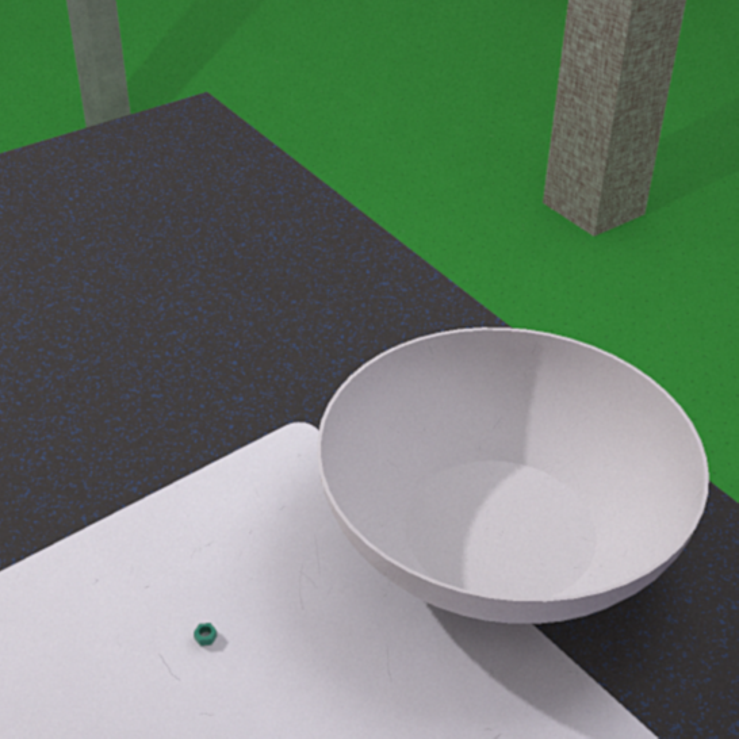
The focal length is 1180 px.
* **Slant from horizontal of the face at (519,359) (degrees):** 67 deg
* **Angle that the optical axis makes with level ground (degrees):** 40 deg
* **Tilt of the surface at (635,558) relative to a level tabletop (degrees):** 43 deg
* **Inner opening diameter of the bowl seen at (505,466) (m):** 0.186 m
